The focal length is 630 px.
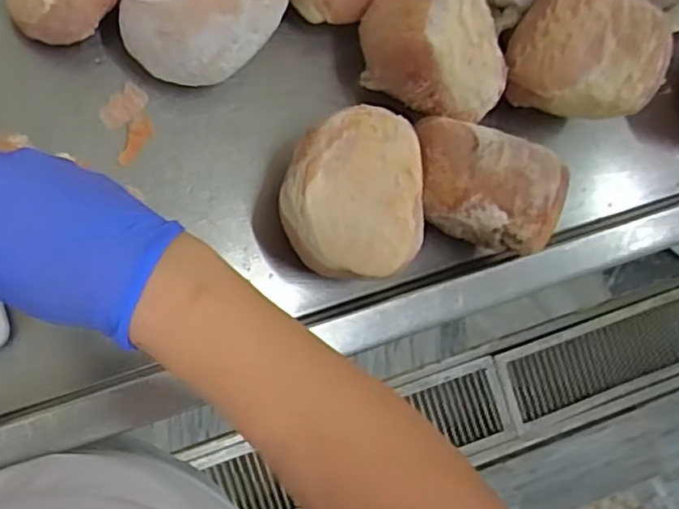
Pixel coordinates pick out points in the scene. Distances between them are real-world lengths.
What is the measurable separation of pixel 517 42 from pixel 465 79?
0.369 feet

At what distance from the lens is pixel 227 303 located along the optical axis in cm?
26.7

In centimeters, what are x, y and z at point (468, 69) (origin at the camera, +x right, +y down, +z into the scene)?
(9.8, -15.2, 58.1)

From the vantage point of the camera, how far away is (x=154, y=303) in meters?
0.25

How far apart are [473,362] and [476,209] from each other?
111.8 centimetres

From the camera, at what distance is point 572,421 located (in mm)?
1822

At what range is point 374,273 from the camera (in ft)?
1.74

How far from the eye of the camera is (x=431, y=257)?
650 millimetres

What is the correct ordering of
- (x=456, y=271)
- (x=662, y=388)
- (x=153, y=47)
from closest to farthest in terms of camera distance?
(x=153, y=47) < (x=456, y=271) < (x=662, y=388)

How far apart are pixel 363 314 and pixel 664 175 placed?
0.38 metres

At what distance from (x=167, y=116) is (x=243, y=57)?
85 millimetres

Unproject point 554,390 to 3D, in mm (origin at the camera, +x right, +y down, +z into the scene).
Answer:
(515, 349, 1770)

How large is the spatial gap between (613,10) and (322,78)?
0.812ft

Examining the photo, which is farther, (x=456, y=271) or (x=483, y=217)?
(x=456, y=271)

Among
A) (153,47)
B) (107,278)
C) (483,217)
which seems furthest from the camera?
(483,217)

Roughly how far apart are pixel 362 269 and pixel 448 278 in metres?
0.11

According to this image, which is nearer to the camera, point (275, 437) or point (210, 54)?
point (275, 437)

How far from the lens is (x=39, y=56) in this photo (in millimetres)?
536

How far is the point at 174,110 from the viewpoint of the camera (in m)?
0.57

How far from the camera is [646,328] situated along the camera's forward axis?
75.13 inches

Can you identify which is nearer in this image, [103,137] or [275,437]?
[275,437]

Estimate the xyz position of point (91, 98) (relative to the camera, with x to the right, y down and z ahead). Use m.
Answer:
(-0.224, -0.143, 0.546)

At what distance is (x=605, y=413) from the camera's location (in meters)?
1.83
